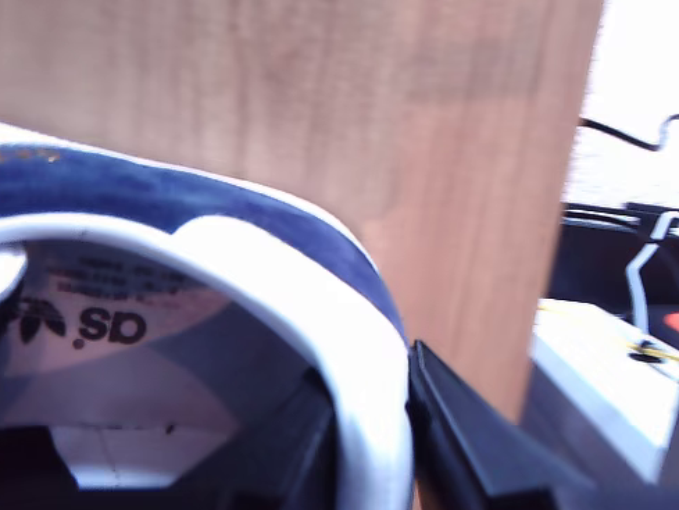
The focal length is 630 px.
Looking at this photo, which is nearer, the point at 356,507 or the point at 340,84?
the point at 356,507

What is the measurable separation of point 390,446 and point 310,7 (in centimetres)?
12.5

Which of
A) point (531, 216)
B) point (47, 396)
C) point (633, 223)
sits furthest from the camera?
point (633, 223)

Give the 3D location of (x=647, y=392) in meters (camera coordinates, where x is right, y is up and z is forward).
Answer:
(0.266, -0.119, 0.544)

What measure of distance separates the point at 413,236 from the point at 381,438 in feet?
0.331

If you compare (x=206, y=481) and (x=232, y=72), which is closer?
(x=206, y=481)

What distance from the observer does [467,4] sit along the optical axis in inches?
6.97

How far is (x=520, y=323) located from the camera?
203 millimetres

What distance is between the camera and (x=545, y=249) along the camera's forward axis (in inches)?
7.78

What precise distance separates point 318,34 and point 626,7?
0.965 m

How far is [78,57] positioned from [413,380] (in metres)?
0.129

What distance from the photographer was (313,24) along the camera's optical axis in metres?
0.176

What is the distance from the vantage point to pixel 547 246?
0.197 meters

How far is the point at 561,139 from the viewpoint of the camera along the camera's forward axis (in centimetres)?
18.9

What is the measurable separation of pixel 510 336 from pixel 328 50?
106 millimetres

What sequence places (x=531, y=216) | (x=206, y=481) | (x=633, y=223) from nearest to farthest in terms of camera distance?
(x=206, y=481), (x=531, y=216), (x=633, y=223)

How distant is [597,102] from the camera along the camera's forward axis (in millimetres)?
995

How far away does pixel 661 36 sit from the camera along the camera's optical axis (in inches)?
38.43

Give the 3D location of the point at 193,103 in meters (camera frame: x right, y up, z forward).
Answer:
(-0.041, 0.043, 0.179)

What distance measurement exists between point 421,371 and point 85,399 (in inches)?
3.41

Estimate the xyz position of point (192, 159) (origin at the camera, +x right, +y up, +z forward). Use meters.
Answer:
(-0.042, 0.028, 0.183)

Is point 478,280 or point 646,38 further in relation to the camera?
point 646,38

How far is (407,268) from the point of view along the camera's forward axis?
0.196 meters
